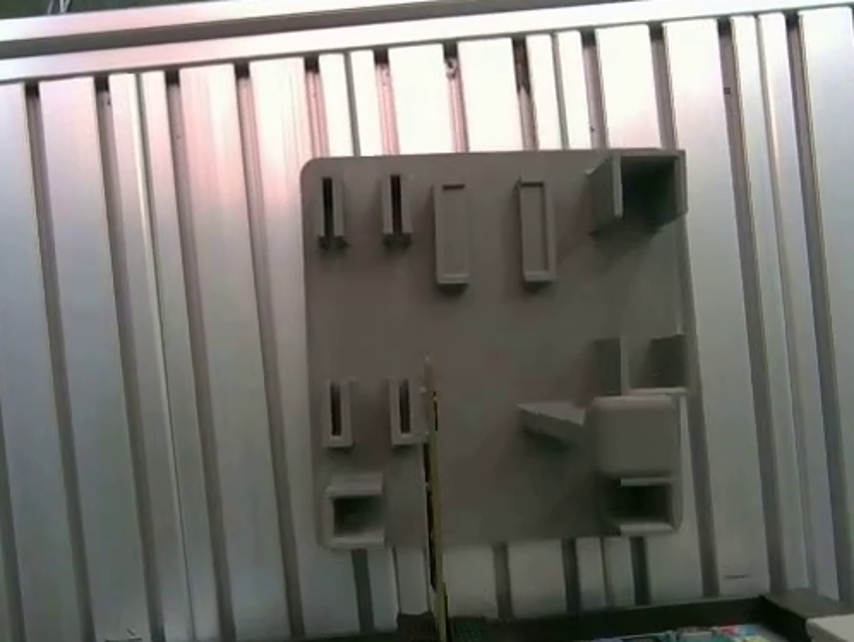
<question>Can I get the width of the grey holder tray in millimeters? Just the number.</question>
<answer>199</answer>
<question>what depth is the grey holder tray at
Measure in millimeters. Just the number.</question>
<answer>370</answer>
